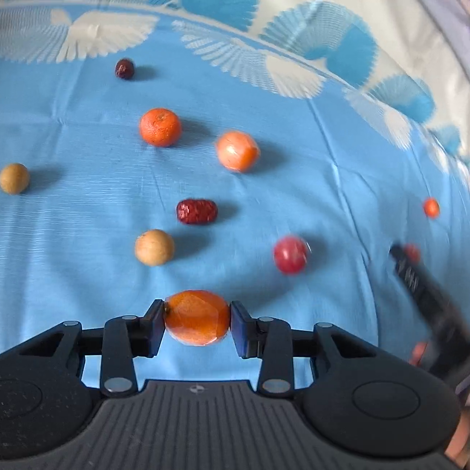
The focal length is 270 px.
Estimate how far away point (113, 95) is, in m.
0.242
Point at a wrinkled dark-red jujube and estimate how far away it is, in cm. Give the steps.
Position in the image: (197, 212)
Edges: (176, 211), (217, 211)
Size in the image = 217 − 176 = 41 px
True size ≈ 3.3 cm
Distance from the camera = focal length × true size / size in the image = 270 × 3.3 / 41 = 21.7 cm
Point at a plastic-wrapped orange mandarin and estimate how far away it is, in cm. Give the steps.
Position in the image: (197, 317)
Edges: (197, 290), (197, 346)
Size in the image = 346 − 290 = 56 px
True size ≈ 2.9 cm
Distance from the camera = focal length × true size / size in the image = 270 × 2.9 / 56 = 14.0 cm
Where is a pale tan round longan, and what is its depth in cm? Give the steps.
Position in the image: (154, 248)
Edges: (134, 251), (174, 244)
Size in the image = √((174 − 134)² + (251 − 244)²) = 41 px
True size ≈ 2.9 cm
Distance from the camera = focal length × true size / size in the image = 270 × 2.9 / 41 = 19.1 cm
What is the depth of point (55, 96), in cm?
22.2
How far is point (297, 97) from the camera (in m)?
0.335
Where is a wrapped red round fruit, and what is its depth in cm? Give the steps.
Position in the image: (291, 254)
Edges: (291, 235), (291, 274)
Size in the image = 274 − 235 = 39 px
True size ≈ 3.3 cm
Distance from the camera = focal length × true size / size in the image = 270 × 3.3 / 39 = 22.8 cm
